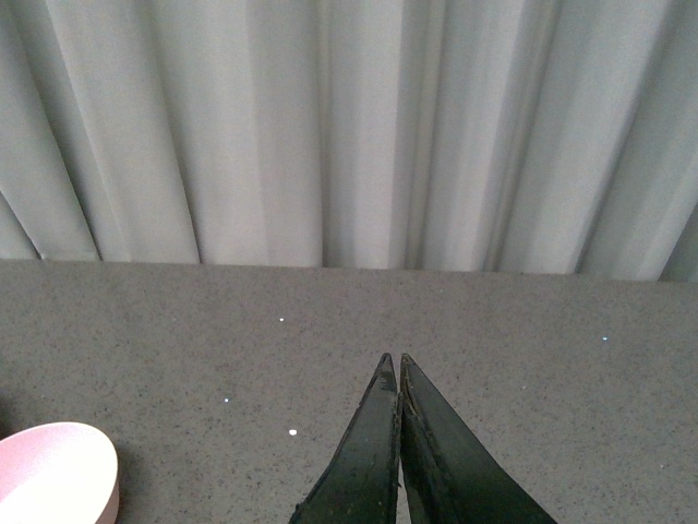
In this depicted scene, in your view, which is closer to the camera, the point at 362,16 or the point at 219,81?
the point at 362,16

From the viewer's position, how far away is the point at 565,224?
1.923 feet

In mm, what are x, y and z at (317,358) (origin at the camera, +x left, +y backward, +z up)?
(34, -467, -98)

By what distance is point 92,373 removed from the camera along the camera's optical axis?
0.45 meters

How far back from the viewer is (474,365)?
1.519 ft

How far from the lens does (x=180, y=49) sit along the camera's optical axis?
0.47 metres

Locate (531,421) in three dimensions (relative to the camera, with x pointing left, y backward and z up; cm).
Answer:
(-17.0, -40.4, -14.5)

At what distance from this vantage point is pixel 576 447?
382 mm

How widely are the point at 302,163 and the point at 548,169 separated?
317mm

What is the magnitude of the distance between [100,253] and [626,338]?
702mm

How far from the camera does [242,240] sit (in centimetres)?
60.1

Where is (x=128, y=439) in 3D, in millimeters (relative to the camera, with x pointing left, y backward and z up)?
(198, -384, -154)

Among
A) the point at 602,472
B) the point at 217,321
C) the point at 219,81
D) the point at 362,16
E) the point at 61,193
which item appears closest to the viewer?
the point at 602,472

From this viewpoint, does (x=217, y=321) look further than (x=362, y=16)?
Yes

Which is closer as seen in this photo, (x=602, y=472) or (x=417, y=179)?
(x=602, y=472)

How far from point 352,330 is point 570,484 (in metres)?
0.26

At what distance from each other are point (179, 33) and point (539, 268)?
0.55 m

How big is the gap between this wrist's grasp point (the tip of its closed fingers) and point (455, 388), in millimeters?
362

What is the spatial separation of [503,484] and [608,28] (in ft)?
1.79

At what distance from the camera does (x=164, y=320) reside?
1.695ft

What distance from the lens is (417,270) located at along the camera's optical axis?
61.8 cm

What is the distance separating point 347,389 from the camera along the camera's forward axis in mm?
433

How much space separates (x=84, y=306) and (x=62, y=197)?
0.15 m

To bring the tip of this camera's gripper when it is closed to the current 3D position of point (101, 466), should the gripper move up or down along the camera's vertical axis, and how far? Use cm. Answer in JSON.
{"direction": "down", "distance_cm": 13.0}

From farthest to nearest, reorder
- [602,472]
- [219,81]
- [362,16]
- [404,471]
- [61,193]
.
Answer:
[61,193]
[219,81]
[362,16]
[602,472]
[404,471]

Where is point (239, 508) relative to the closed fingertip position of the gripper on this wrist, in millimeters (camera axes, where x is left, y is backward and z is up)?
(93, -234, -164)

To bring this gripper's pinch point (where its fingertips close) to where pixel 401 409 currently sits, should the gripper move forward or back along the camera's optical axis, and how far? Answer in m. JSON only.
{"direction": "back", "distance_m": 0.018}
